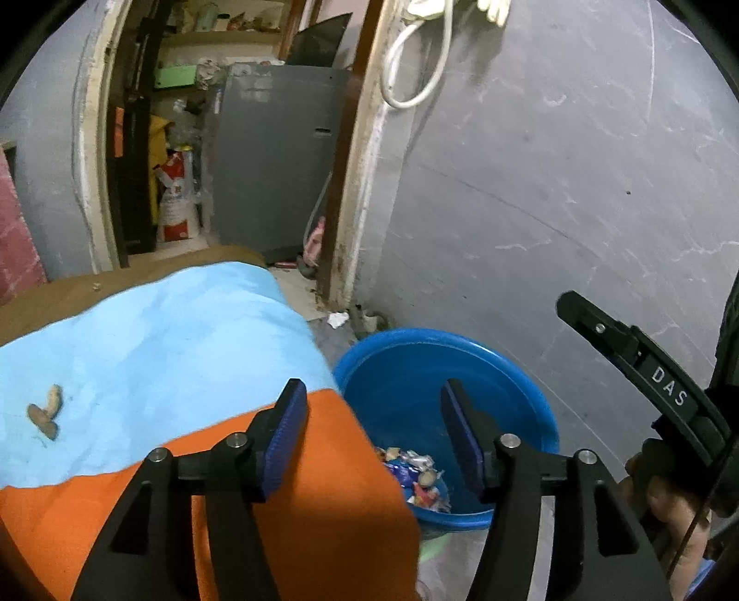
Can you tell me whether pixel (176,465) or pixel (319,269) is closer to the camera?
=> Of pixel (176,465) and pixel (319,269), the shallower in depth is pixel (176,465).
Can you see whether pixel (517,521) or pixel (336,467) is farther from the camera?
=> Between pixel (517,521) and pixel (336,467), the object deeper in the scene is pixel (336,467).
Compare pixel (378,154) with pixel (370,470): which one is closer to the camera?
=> Out of pixel (378,154) and pixel (370,470), closest to the camera is pixel (370,470).
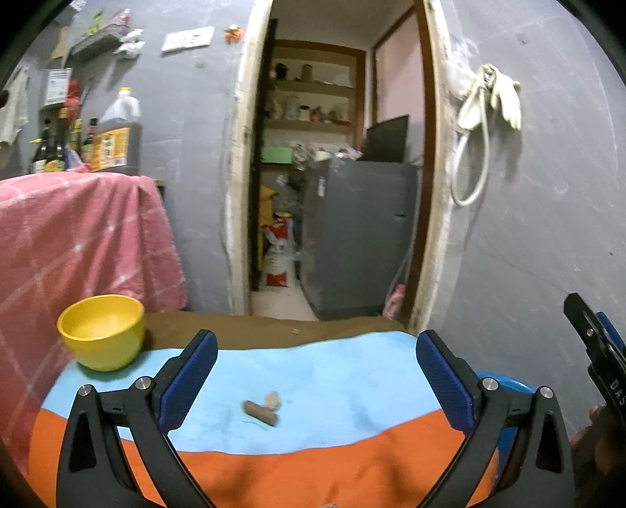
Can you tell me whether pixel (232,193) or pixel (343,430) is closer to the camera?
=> Of pixel (232,193) and pixel (343,430), the shallower in depth is pixel (343,430).
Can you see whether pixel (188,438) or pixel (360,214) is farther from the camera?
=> Between pixel (188,438) and pixel (360,214), the object deeper in the scene is pixel (360,214).
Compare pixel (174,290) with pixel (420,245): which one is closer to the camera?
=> Out of pixel (174,290) and pixel (420,245), closest to the camera is pixel (174,290).
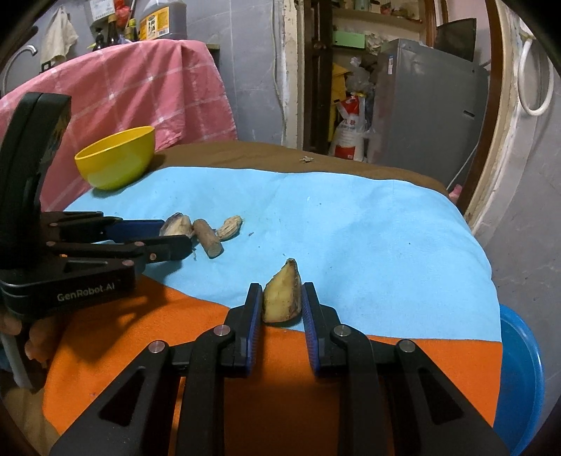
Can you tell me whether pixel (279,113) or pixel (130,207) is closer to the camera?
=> Of pixel (279,113) and pixel (130,207), the shallower in depth is pixel (130,207).
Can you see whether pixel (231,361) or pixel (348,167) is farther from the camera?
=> Between pixel (231,361) and pixel (348,167), the object deeper in the scene is pixel (348,167).
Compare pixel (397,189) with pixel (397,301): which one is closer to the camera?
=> Out of pixel (397,189) and pixel (397,301), closest to the camera is pixel (397,301).
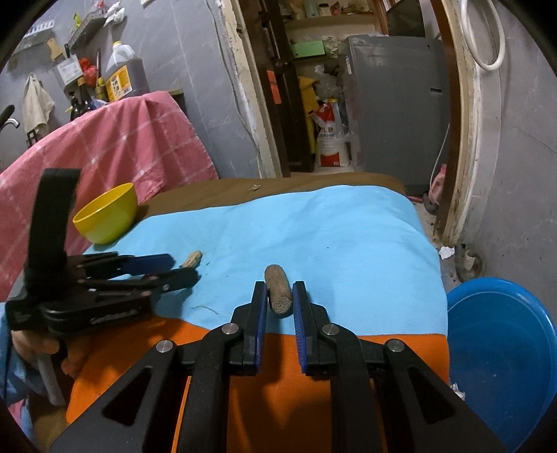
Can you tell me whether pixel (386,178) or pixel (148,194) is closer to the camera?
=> Of pixel (386,178) and pixel (148,194), the shallower in depth is pixel (386,178).
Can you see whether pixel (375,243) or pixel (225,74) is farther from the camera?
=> Between pixel (375,243) and pixel (225,74), the object deeper in the scene is pixel (225,74).
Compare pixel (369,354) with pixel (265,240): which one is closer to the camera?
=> Out of pixel (369,354) and pixel (265,240), closest to the camera is pixel (369,354).
